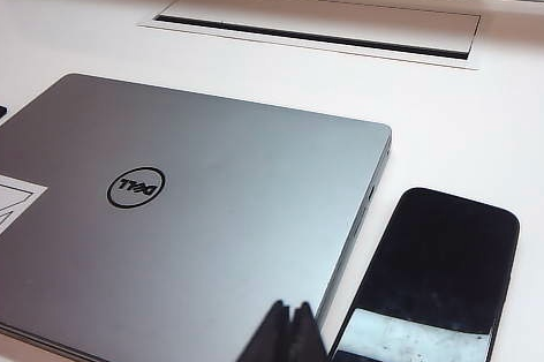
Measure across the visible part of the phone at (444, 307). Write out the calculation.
Physical size: about 8.0 cm
Opposite edges: (359, 286), (498, 320)
Size in the image = sqrt((498 - 359)^2 + (320 - 286)^2) = 143 px
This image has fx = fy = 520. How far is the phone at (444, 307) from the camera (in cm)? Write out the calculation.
Depth = focal length * physical size / size in the image = 520 * 8.0 / 143 = 29.1 cm
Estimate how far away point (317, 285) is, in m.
0.306
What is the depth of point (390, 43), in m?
0.551
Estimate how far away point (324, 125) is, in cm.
42.1
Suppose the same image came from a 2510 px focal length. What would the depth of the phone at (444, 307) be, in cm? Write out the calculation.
Depth = focal length * physical size / size in the image = 2510 * 8.0 / 143 = 140.4 cm
